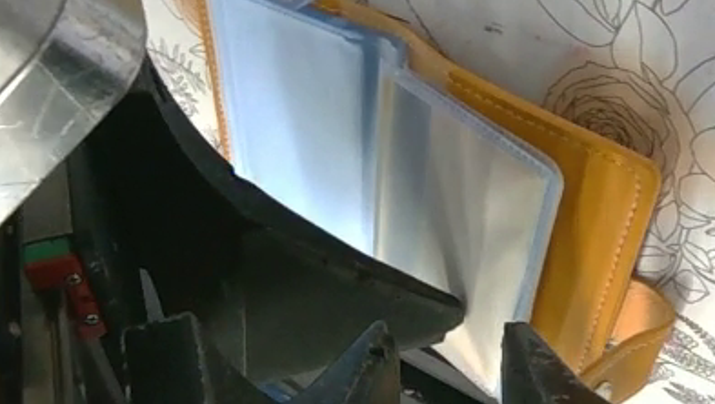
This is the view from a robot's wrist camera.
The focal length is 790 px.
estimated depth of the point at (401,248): 24 centimetres
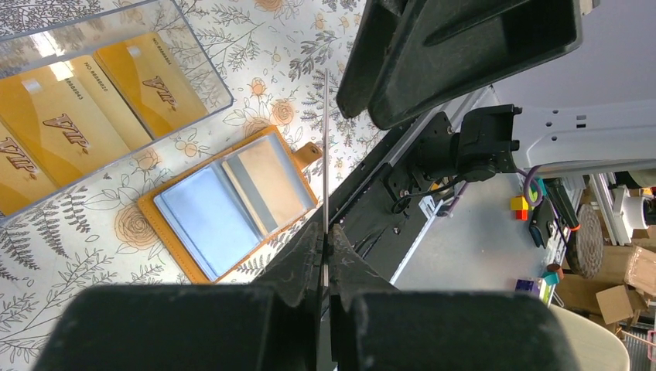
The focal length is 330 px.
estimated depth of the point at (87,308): 3 centimetres
